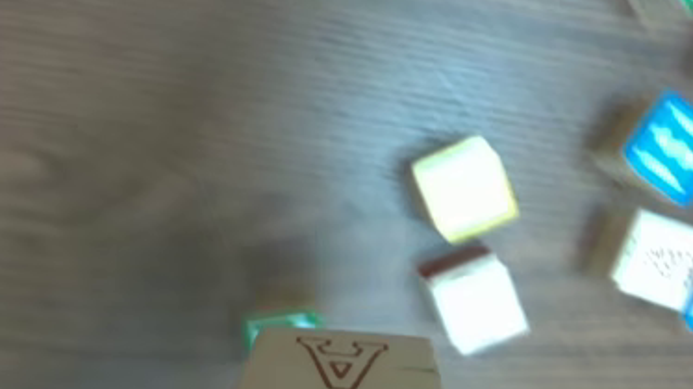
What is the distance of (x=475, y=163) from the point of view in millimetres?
228

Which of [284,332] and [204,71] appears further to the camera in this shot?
[204,71]

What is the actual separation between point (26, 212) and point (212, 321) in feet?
0.299

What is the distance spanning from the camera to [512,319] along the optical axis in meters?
0.238

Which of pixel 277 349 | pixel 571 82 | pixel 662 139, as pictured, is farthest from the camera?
pixel 571 82

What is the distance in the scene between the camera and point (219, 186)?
25.3cm

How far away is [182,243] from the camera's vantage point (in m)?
0.254

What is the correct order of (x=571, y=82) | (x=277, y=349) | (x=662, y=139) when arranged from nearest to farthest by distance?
(x=277, y=349) → (x=662, y=139) → (x=571, y=82)

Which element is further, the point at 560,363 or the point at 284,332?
the point at 560,363

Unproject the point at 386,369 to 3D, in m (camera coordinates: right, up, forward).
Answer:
(0.006, -0.027, 0.093)

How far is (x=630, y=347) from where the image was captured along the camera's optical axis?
0.277 metres

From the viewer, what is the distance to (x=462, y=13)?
253mm

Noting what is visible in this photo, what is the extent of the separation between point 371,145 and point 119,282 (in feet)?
0.404

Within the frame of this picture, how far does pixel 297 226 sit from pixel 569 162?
0.121 m

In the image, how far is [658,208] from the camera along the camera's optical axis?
27.0cm

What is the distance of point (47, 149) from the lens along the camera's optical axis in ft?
0.804

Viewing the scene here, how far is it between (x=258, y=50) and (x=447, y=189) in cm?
9.5

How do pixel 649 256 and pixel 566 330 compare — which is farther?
pixel 566 330

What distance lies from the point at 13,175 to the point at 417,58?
0.575 feet

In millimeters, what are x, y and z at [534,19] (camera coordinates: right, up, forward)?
(77, 72, 256)

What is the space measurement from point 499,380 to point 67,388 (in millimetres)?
195

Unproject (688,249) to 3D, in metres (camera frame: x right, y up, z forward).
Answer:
(0.134, -0.022, 0.241)

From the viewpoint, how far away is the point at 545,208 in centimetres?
26.6
